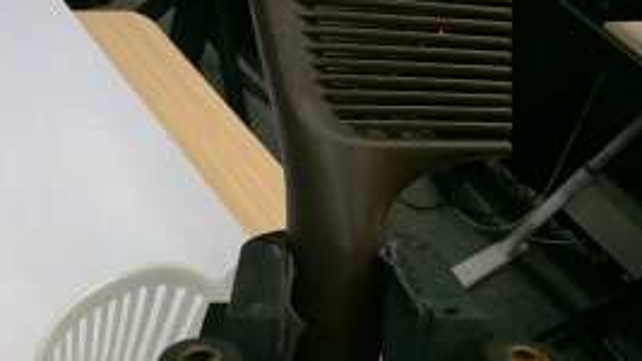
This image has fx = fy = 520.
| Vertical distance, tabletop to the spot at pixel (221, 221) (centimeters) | 0.0 |
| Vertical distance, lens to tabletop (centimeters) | 26.6 |
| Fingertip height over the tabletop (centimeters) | 18.8 |
